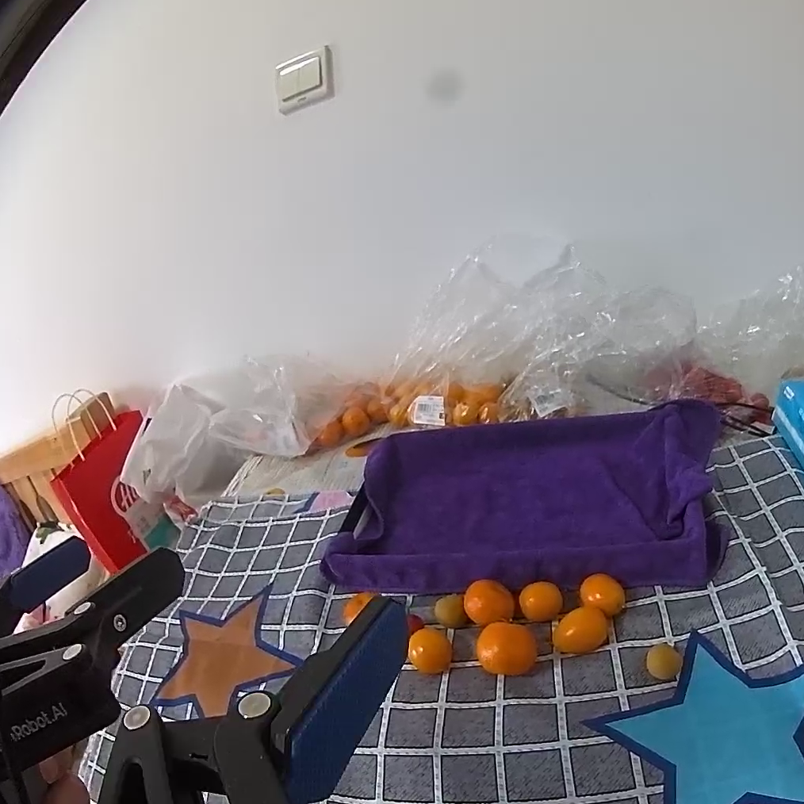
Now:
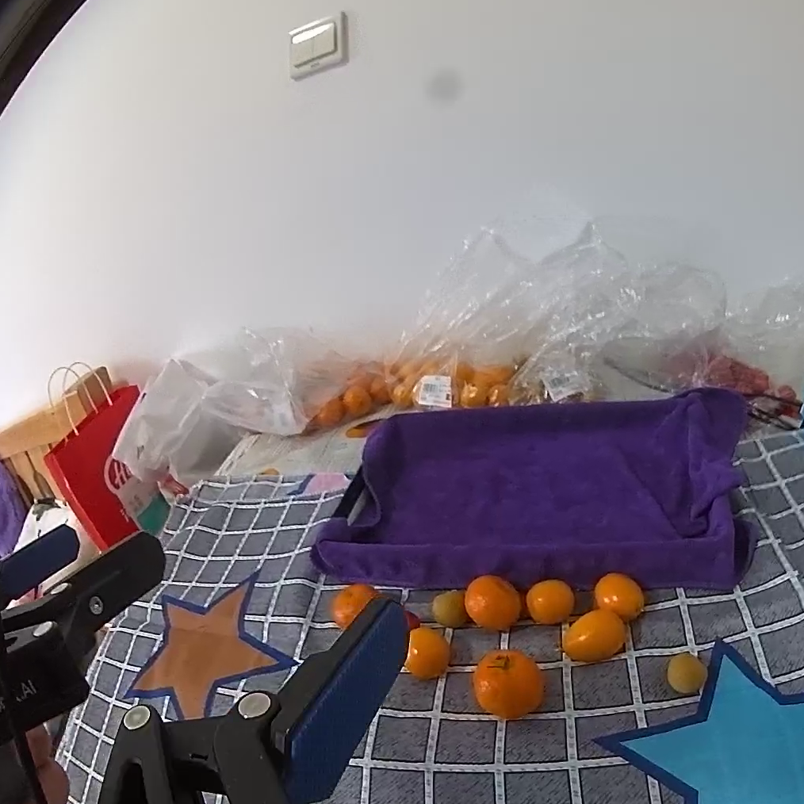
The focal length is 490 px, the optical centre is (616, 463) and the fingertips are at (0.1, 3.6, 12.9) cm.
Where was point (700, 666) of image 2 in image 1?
[676, 655]
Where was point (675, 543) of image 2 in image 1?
[653, 545]
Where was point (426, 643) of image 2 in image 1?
[430, 642]
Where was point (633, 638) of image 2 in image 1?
[615, 632]
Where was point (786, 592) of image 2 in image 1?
[754, 587]
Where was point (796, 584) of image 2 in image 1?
[764, 579]
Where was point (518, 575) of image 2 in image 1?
[511, 578]
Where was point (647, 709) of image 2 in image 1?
[629, 694]
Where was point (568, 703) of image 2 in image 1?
[559, 690]
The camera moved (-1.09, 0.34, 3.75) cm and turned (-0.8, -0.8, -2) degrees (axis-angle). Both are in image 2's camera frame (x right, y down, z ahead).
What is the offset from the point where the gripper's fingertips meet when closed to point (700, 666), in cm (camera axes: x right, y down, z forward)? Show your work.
Same point in image 1: (676, 655)
Lens distortion: too large to triangulate
Depth by eye ≈ 28.2 cm
Right of the camera ≈ 5.2 cm
Down from the camera ≈ 12.6 cm
Offset = (right, down, depth) − fingertips = (5.2, 12.6, 28.2) − (0.1, 3.6, 12.9) = (5.1, 9.0, 15.3) cm
Between the fingers? no
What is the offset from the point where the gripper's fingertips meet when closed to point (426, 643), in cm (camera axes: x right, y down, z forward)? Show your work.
Same point in image 1: (430, 642)
Lens distortion: noticeable, but triangulation still works here
Without the rotation = (430, 642) rotated by (0.8, 0.8, 2) degrees = (433, 627)
Parallax in y = 627 − 643 = -16 px
Pixels from centre = 627 − 463 = 164 px
Depth = (focal length × move down − pixels from centre × move ahead) / parallax = (490 × 0.34 − 164 × 3.75) / (-16) = (166.6 − 615) / (-16) = -448.4 / (-16) = 28.0 cm
Right of the camera ≈ -12.1 cm
Down from the camera ≈ 11.4 cm
Offset = (right, down, depth) − fingertips = (-12.1, 11.4, 28.0) − (0.1, 3.6, 12.9) = (-12.2, 7.8, 15.1) cm
Between the fingers? no
